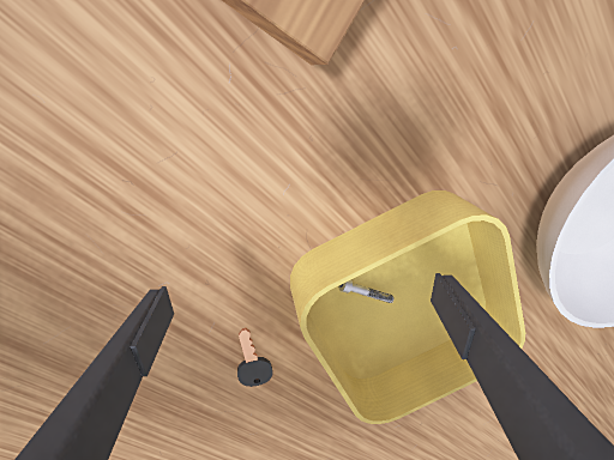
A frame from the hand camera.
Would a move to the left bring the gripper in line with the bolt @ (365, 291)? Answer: No
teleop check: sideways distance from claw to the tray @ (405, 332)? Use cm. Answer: 6.6 centimeters to the right
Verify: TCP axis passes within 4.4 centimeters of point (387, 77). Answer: No
